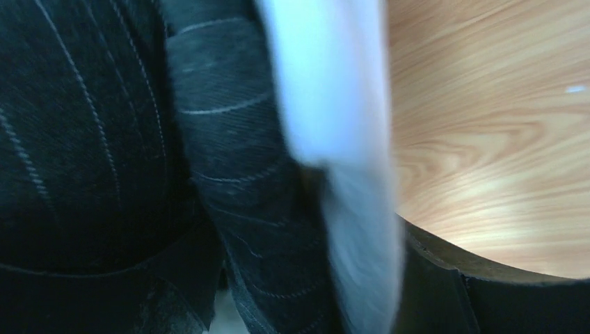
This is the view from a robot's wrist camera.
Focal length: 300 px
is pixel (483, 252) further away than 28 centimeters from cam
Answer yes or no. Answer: No
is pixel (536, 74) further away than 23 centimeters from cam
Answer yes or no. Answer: No
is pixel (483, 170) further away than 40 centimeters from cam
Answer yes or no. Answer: No
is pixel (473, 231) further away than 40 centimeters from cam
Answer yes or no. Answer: No
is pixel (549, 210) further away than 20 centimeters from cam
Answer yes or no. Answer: No
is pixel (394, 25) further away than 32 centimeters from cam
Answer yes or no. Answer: No
